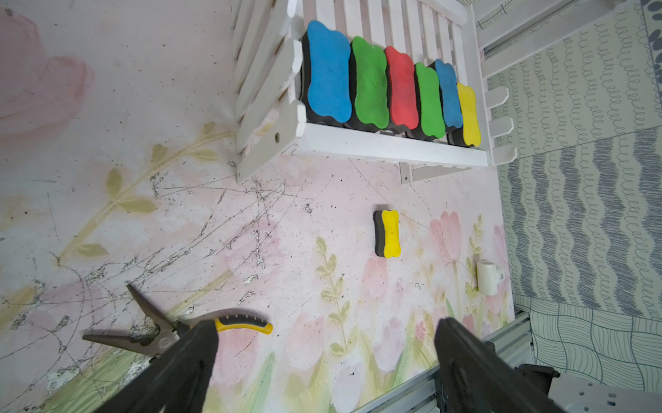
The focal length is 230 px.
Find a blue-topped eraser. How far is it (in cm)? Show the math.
Pixel: (444, 69)
Edges: (443, 62), (455, 128)
Apparent size = √((455 − 443)² + (128 − 62)²) = 67 px
Actual size ≈ 7.0 cm
Distance from the camera = focal length × actual size ÷ apparent size = 230 × 7.0 ÷ 67 = 24.0 cm
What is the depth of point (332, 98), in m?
0.17
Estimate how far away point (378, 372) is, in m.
0.35
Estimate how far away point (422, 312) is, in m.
0.42
